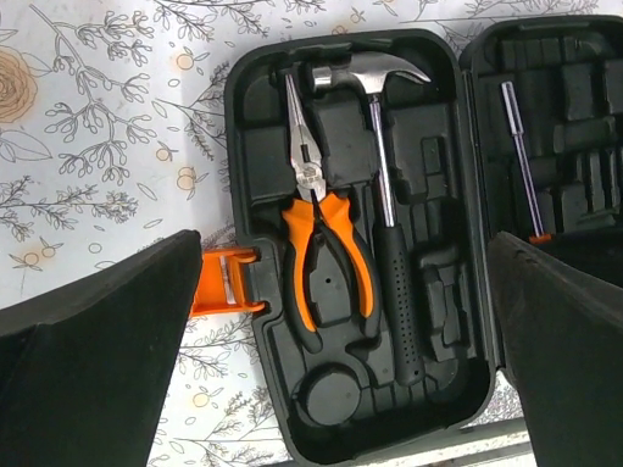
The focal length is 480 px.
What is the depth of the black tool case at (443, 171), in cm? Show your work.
Actual span ~ 24.9 cm
Edges: (428, 31), (471, 419)
Apparent span = sqrt((471 - 428)**2 + (419 - 31)**2) = 390 px
Distance = focal length * actual span / apparent span = 480 * 24.9 / 390 = 30.6 cm
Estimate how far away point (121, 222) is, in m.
0.266
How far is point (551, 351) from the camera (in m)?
0.104
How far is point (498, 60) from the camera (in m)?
0.326
